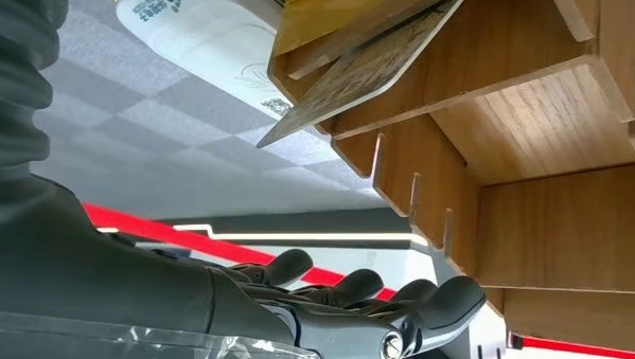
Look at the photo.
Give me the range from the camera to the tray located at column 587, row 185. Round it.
I'd estimate 18 centimetres.
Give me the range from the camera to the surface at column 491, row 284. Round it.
I'd estimate 20 centimetres.
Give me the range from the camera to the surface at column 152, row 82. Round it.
I'd estimate 221 centimetres.
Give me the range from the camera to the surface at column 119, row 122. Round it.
I'd estimate 286 centimetres.
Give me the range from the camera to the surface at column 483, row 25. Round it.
I'd estimate 12 centimetres.
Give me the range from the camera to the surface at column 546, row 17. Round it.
I'd estimate 10 centimetres.
